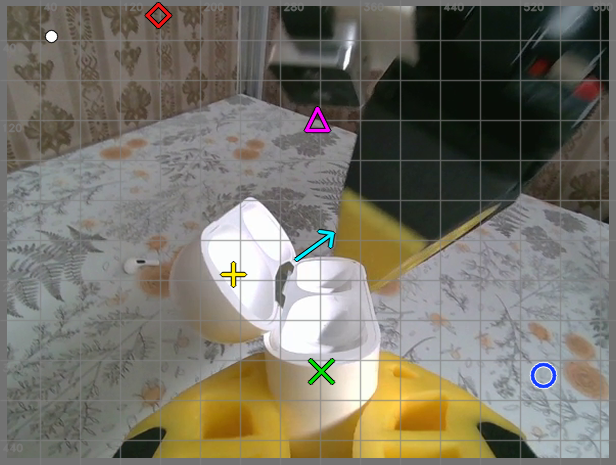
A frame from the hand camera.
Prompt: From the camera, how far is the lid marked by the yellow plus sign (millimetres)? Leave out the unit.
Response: 68

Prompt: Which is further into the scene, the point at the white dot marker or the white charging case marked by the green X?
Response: point at the white dot marker

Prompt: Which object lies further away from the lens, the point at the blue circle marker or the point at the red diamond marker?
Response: point at the red diamond marker

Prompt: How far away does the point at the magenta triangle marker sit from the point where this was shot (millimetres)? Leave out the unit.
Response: 836

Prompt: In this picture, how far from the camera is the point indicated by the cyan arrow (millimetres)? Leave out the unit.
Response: 478

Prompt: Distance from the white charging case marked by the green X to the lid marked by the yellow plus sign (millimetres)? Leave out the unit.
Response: 22

